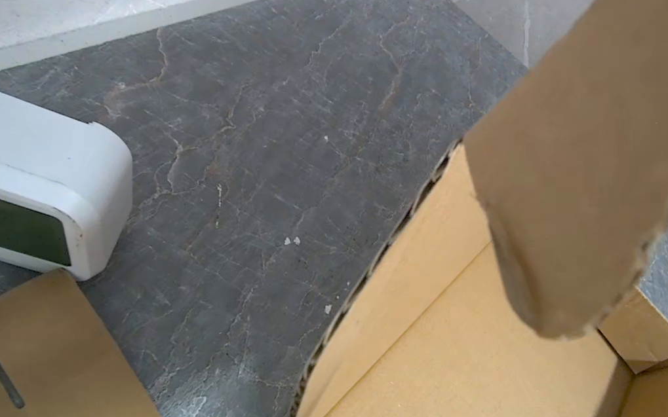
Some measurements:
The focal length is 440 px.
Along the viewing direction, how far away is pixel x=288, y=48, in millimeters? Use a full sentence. Pixel x=288, y=48 is at a depth of 438 millimetres.
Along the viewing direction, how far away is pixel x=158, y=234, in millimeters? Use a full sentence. Pixel x=158, y=234 is at a depth of 283 millimetres.
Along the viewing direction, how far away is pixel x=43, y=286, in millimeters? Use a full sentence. Pixel x=43, y=286 is at a depth of 229 millimetres.
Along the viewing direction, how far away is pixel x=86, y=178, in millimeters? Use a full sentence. Pixel x=86, y=178 is at a depth of 205 millimetres.
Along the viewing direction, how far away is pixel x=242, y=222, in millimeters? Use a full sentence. Pixel x=242, y=222 is at a depth of 310 millimetres.
